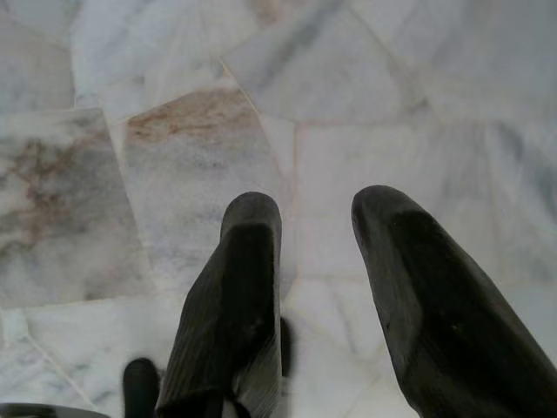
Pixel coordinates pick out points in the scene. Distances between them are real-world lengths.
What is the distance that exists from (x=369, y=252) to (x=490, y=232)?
70.2 cm

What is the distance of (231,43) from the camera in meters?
0.783

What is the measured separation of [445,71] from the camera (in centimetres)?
78.8

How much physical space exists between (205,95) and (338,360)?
0.599 metres

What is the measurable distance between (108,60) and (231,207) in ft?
2.842

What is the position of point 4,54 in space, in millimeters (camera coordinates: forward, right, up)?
(837, -653, 363)

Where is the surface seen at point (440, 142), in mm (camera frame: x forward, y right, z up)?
(727, 340, 133)

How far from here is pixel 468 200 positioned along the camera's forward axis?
27.09 inches

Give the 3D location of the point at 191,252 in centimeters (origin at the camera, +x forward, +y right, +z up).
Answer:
(69.0, -17.1, -9.2)

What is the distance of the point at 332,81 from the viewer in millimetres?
753

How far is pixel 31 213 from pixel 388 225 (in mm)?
855

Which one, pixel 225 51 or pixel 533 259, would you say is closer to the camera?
pixel 533 259

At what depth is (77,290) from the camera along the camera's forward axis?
693mm

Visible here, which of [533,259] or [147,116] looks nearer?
[533,259]

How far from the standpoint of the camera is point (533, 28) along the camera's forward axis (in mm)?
830

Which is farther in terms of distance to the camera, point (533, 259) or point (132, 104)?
point (132, 104)

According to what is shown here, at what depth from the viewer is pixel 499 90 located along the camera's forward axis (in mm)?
789

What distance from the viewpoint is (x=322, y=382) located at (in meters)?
0.633

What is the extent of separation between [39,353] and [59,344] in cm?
4.2

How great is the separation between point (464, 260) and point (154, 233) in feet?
2.299

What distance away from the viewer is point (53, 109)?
2.583ft
